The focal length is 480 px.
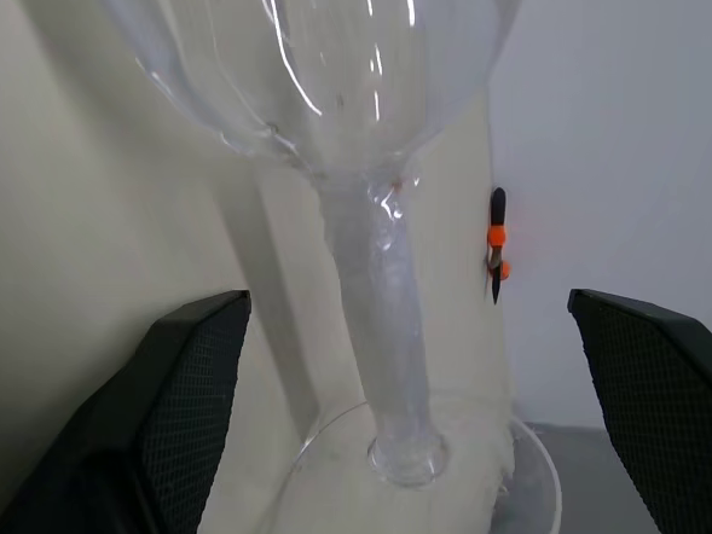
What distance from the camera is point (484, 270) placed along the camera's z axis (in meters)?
0.515

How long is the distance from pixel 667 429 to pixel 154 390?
0.073m

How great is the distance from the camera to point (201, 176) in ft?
0.320

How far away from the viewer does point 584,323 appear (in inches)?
3.84

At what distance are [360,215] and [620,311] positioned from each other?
5.2cm

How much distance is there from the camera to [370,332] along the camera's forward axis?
0.366ft

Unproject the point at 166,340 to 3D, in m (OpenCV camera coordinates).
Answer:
(-0.028, 0.011, 0.071)

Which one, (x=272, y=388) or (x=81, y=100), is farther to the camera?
(x=272, y=388)

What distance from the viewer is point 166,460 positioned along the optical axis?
0.063 m

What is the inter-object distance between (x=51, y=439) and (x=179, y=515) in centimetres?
2.5

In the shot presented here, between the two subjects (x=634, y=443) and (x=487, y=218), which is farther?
(x=487, y=218)

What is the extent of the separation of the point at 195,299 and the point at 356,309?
35 millimetres

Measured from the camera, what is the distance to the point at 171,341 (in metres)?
0.070

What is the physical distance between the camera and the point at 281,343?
13.2 centimetres

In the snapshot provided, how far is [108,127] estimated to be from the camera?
0.078m

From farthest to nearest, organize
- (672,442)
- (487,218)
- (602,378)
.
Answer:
(487,218) > (602,378) > (672,442)

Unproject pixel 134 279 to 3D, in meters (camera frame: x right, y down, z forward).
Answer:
(-0.039, 0.002, 0.084)

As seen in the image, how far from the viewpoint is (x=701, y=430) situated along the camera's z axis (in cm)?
6.3

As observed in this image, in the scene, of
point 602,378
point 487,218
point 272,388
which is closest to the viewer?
point 602,378

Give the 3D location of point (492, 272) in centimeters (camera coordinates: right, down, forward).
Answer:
(15.4, 0.6, 53.8)

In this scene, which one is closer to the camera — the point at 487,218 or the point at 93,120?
the point at 93,120

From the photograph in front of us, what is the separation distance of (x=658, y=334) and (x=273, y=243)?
0.291ft

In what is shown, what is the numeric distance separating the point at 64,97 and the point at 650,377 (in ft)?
0.329
